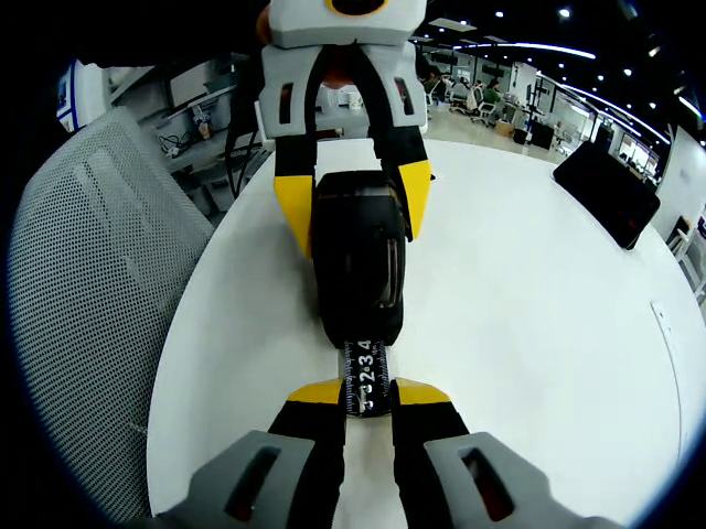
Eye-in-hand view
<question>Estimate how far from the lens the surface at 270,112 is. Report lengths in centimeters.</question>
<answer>about 9.8 centimeters</answer>
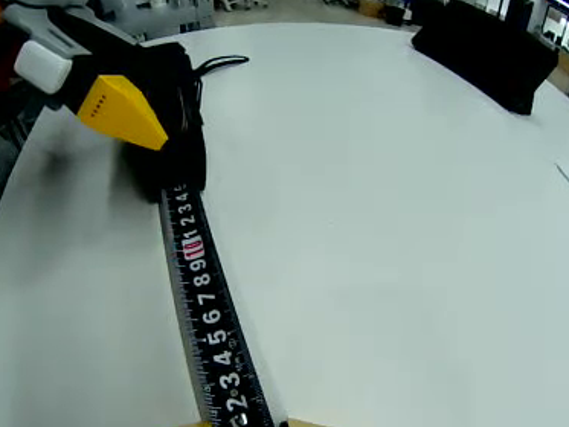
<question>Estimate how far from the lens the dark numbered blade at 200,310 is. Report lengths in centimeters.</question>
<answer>about 13.6 centimeters</answer>
